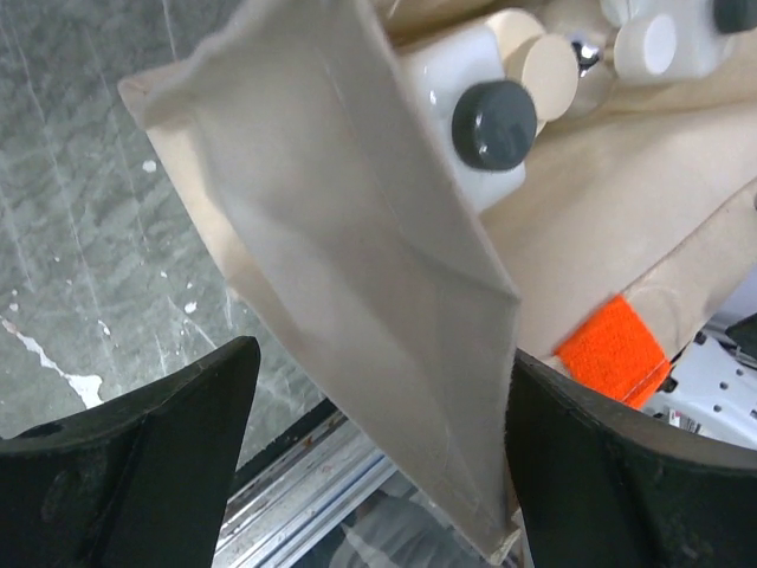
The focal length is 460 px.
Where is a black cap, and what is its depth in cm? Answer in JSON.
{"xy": [495, 113], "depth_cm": 17.7}
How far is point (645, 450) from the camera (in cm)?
6.7
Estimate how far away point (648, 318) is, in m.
0.172
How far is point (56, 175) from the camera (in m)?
0.257
